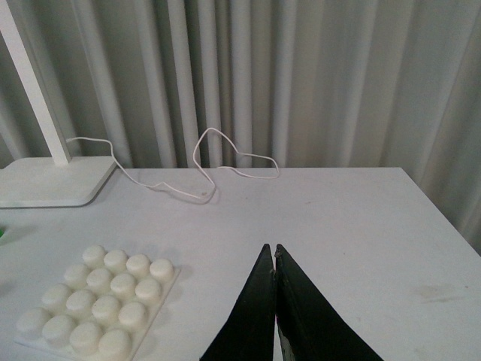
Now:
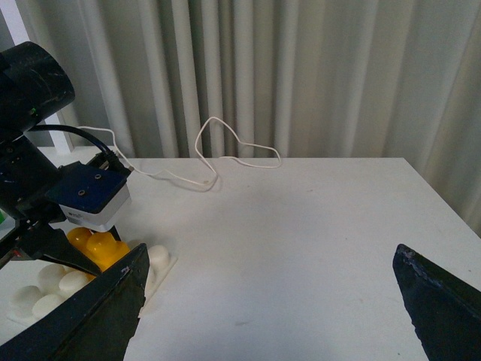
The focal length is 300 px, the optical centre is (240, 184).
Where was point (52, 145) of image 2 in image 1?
[49, 156]
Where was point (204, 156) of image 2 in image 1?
[202, 166]
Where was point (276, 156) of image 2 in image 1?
[274, 166]
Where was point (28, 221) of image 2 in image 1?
moved
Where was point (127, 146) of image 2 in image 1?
[125, 156]
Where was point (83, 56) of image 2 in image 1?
[79, 66]
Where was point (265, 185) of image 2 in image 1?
[263, 197]
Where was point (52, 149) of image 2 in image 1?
[50, 159]
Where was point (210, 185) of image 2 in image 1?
[208, 197]
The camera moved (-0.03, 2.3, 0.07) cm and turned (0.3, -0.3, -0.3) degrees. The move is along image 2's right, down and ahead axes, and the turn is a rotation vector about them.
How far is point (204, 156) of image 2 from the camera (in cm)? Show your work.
Match in image 1: (202, 166)
Lens distortion: small
Corrected for the turn = (202, 166) rotated by (-0.3, 0.3, 0.3) degrees = (204, 167)
Parallax in y = 167 − 156 = 11 px
Pixels from centre = 167 − 184 = -17 px
Depth = (focal length × move down − pixels from centre × move ahead) ÷ parallax = (300 × 2.3 − (-17) × 0.07) ÷ 11 = (690 − (-1.19)) ÷ 11 = 691.19 ÷ 11 = 62.8 cm
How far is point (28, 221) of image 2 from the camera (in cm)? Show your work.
Match in image 1: it moved, so can't triangulate
Estimated depth ≈ 24.7 cm
